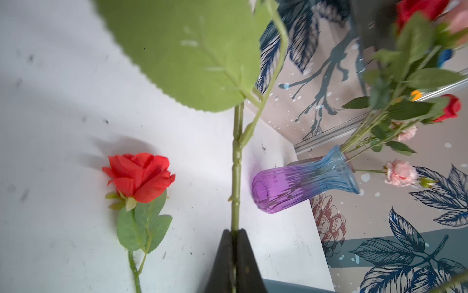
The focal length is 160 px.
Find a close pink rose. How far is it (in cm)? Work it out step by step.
Location: (402, 174)
Edges: (400, 186), (402, 161)
Apparent size = √((402 − 400)² + (186 − 161)²) = 25 px
Physical size ≈ 6.8 cm
Depth = focal length × physical size ÷ apparent size = 160 × 6.8 ÷ 25 = 43.5 cm
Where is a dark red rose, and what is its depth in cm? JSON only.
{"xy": [410, 9], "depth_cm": 22.8}
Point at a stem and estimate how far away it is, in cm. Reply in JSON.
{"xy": [130, 252], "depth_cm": 19.9}
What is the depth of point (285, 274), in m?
0.410
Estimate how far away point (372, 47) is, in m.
0.316
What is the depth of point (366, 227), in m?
0.631
